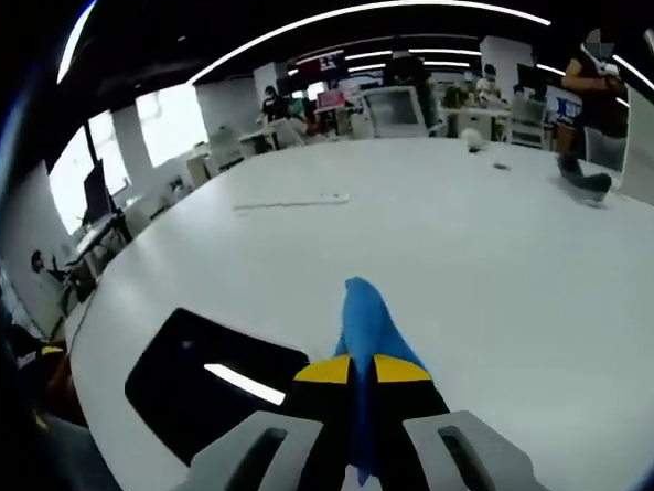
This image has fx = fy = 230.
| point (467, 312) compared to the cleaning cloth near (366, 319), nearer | the cleaning cloth near (366, 319) |
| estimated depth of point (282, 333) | 8.5 inches |
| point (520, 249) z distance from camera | 9.1 inches |
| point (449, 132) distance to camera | 87.3 inches |
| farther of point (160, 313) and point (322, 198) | point (322, 198) |
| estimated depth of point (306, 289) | 10.4 inches |
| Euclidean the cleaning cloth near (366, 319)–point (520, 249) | 10.2 inches |
